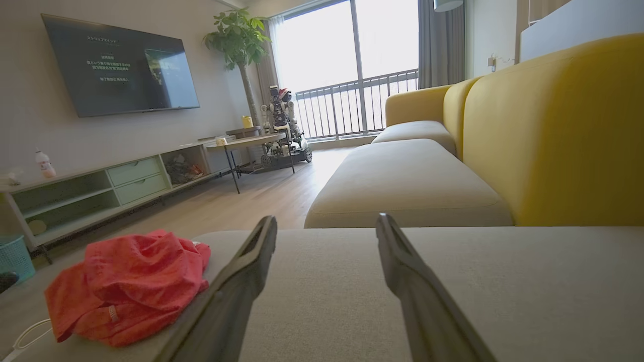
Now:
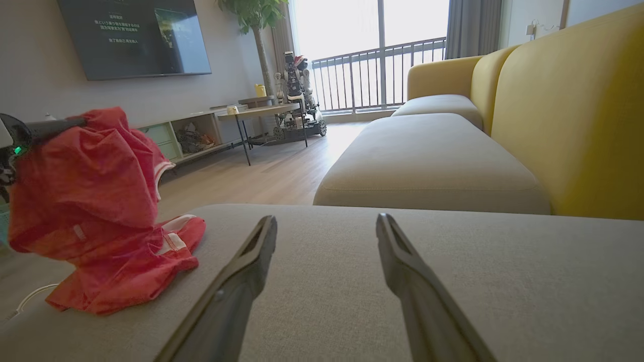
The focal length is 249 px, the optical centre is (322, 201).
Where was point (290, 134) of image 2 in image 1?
[277, 162]
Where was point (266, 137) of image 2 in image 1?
[254, 165]
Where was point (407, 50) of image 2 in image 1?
[383, 81]
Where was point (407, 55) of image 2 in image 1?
[384, 86]
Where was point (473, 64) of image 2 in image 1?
[443, 93]
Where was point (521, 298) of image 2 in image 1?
[474, 291]
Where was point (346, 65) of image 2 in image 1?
[328, 96]
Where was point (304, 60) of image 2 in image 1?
[288, 92]
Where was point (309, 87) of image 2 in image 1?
[294, 117]
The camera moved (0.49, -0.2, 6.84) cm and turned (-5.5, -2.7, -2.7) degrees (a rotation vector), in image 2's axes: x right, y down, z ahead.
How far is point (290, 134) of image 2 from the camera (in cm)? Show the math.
Same point in image 1: (277, 162)
Lens distortion: small
With the camera's turn undone = (277, 162) rotated by (5.5, 2.7, 2.7) degrees = (291, 136)
Shift in y = 136 - 134 = 2 px, too small to triangulate
Depth ~ 307.9 cm
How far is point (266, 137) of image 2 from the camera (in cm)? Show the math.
Same point in image 1: (254, 165)
Lens distortion: small
With the camera's turn undone = (254, 165) rotated by (5.5, 2.7, 2.7) degrees = (268, 138)
Shift in x = 268 - 266 = 2 px, too small to triangulate
Depth ~ 327.3 cm
